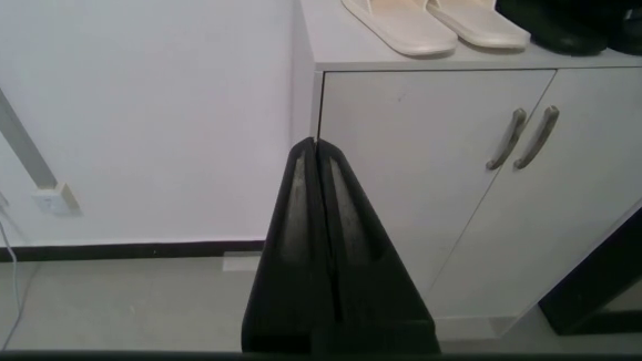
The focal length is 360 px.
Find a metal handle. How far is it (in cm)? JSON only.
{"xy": [551, 112], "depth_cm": 35.4}
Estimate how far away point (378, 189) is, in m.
0.422
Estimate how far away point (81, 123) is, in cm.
63.8
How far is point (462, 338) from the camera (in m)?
0.799
